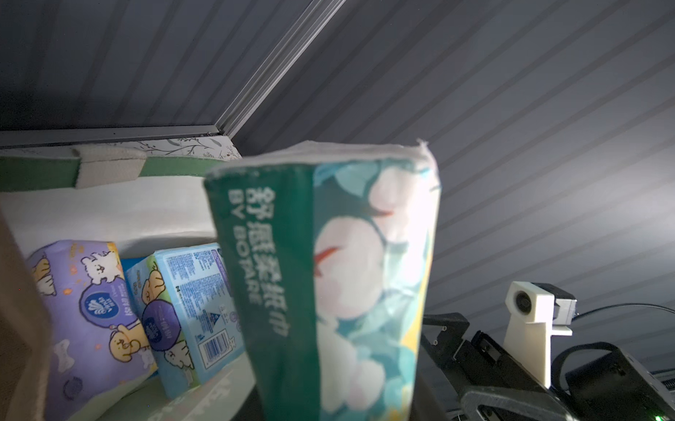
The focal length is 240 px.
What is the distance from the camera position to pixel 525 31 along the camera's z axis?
16.94 inches

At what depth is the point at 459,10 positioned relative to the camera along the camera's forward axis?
1.484 ft

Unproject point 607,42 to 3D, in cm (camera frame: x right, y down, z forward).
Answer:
(44.8, -26.2, 40.1)

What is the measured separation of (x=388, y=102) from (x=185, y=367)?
538 mm

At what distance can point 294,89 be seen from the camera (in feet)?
1.946

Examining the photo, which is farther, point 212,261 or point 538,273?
point 538,273

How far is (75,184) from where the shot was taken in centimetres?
16.8

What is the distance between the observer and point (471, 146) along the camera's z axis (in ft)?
1.668

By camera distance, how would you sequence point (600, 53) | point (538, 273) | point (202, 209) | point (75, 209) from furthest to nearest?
point (538, 273), point (600, 53), point (202, 209), point (75, 209)

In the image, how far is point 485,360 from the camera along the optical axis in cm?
26.2

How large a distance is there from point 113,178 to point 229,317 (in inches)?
7.21

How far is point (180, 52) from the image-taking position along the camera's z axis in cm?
38.8

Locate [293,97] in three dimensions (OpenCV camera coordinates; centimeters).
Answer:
(-10.8, -26.2, 60.0)

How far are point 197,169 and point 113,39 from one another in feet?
0.782

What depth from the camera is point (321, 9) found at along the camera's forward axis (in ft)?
1.646

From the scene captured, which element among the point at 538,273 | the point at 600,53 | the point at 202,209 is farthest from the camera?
the point at 538,273

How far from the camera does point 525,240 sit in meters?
0.526

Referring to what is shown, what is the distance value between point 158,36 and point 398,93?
0.424 metres

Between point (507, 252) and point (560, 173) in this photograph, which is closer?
point (560, 173)

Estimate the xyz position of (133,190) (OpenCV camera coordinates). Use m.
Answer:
(-0.178, -0.016, 0.215)

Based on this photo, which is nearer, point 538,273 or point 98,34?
point 98,34

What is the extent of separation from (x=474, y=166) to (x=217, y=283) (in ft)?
1.697

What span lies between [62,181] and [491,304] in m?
0.737
